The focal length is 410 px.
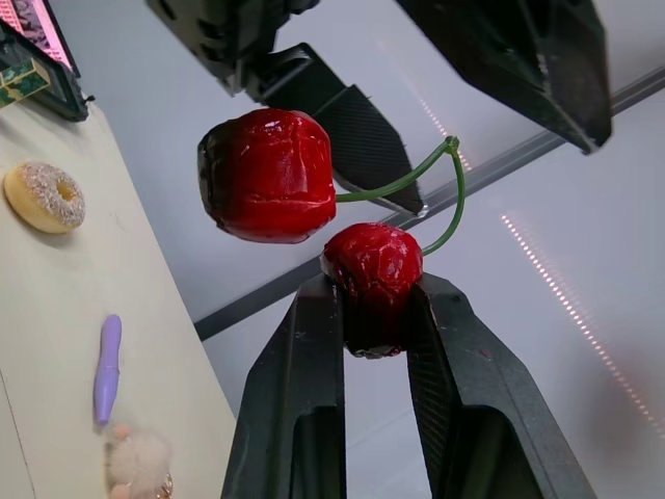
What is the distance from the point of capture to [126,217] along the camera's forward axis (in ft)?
2.032

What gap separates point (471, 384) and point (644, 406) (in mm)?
825

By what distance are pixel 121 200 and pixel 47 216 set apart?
264mm

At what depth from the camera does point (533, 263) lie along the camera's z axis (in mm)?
748

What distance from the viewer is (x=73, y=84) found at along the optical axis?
0.599 metres

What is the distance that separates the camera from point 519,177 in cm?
78.7

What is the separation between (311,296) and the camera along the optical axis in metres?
0.083

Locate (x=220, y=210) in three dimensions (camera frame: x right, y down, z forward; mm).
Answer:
(-25, -9, 88)

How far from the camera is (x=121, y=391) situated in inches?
15.05

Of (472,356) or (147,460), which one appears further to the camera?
(147,460)

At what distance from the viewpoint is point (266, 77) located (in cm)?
13.5

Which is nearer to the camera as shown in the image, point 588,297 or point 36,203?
point 36,203

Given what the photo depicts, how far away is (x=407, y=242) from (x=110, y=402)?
0.354m

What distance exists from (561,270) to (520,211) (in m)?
0.132

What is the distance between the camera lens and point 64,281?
0.395 metres

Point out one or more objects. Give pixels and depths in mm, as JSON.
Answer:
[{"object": "small stick", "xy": [107, 366], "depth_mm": 368}, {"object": "doughnut", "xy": [44, 194], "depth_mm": 383}]

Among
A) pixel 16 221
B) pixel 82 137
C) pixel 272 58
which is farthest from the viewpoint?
pixel 82 137

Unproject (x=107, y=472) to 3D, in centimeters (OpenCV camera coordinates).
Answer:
(-17.7, 17.4, 31.5)
